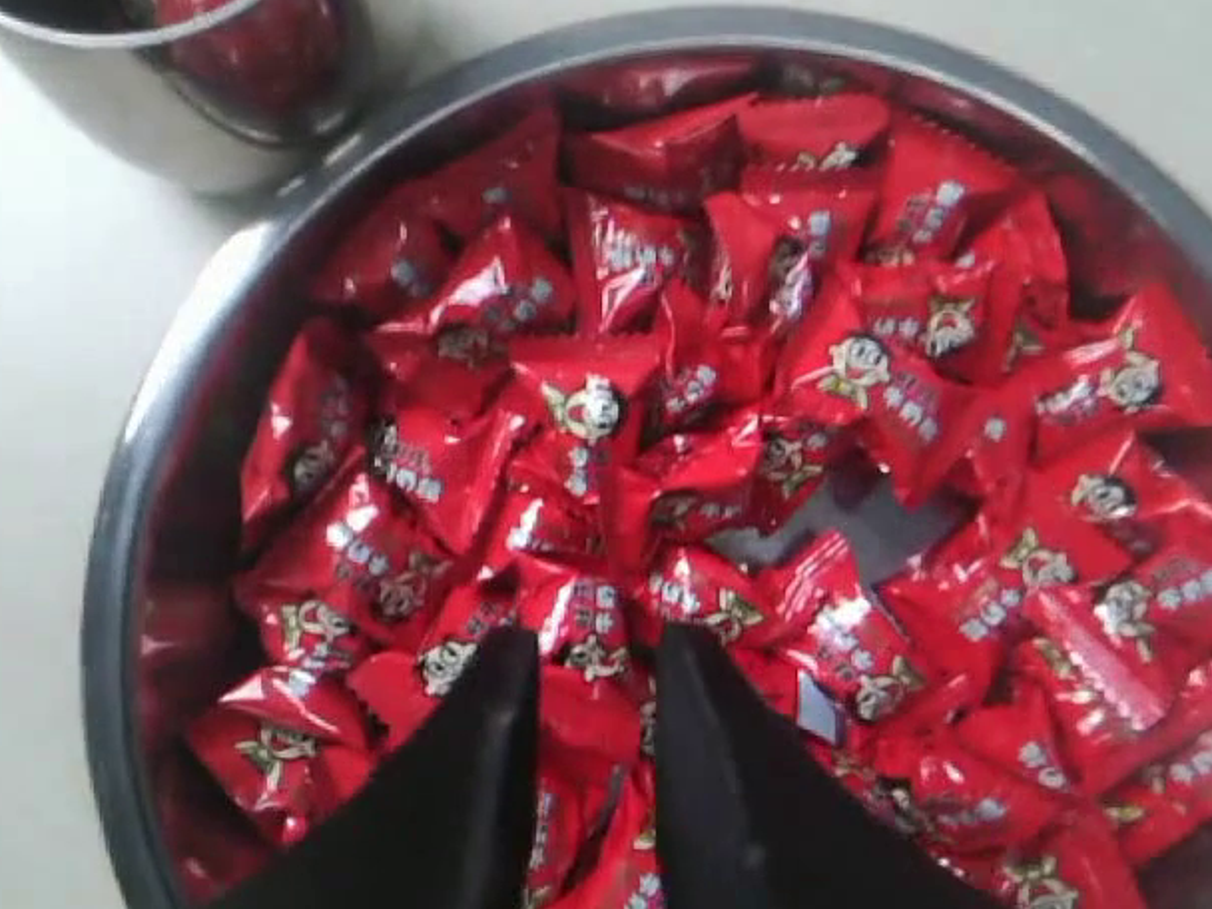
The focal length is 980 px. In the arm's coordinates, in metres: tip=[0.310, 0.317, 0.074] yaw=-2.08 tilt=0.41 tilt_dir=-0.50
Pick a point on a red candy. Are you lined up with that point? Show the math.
Red candy: at (313, 419)
Going straight down, the gripper lands at: (596, 623)
Gap right in the image ≈ -0.054 m
Gap up in the image ≈ 0.037 m
Image right, in the arm's axes = (cos(yaw), sin(yaw)) = (cos(-2.08), sin(-2.08)) = (-0.487, -0.873)
Image up, in the arm's axes = (-sin(yaw), cos(yaw)) = (0.873, -0.487)
Move = gap right * image right + gap up * image up = -0.054 * (-0.487, -0.873) + 0.037 * (0.873, -0.487) = (0.059, 0.029) m
Target = tip + move = (0.310, 0.317) + (0.059, 0.029) = (0.369, 0.346) m
Distance to move = sqrt(0.059^2 + 0.029^2) = 0.066 m
Lined up (within 0.02 m)? 0.066 >= 0.02, so no
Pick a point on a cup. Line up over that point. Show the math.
Cup: at (212, 90)
Going straight down, the gripper lands at: (596, 623)
Gap right in the image ≈ -0.062 m
Gap up in the image ≈ 0.087 m
Image right, in the arm's axes = (cos(yaw), sin(yaw)) = (cos(-2.08), sin(-2.08)) = (-0.487, -0.873)
Image up, in the arm's axes = (-sin(yaw), cos(yaw)) = (0.873, -0.487)
Move = gap right * image right + gap up * image up = -0.062 * (-0.487, -0.873) + 0.087 * (0.873, -0.487) = (0.106, 0.012) m
Target = tip + move = (0.310, 0.317) + (0.106, 0.012) = (0.416, 0.329) m
Distance to move = sqrt(0.106^2 + 0.012^2) = 0.107 m
Lined up before the move (within 0.02 m)? 0.107 >= 0.02, so no
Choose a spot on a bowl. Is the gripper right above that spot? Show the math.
Bowl: at (166, 642)
Going straight down, the gripper lands at: (596, 623)
Gap right in the image ≈ -0.079 m
Gap up in the image ≈ -0.005 m
Image right, in the arm's axes = (cos(yaw), sin(yaw)) = (cos(-2.08), sin(-2.08)) = (-0.487, -0.873)
Image up, in the arm's axes = (-sin(yaw), cos(yaw)) = (0.873, -0.487)
Move = gap right * image right + gap up * image up = -0.079 * (-0.487, -0.873) + (-0.005) * (0.873, -0.487) = (0.034, 0.071) m
Target = tip + move = (0.310, 0.317) + (0.034, 0.071) = (0.344, 0.388) m
Distance to move = sqrt(0.034^2 + 0.071^2) = 0.079 m
Lined up (within 0.02 m)? 0.079 >= 0.02, so no
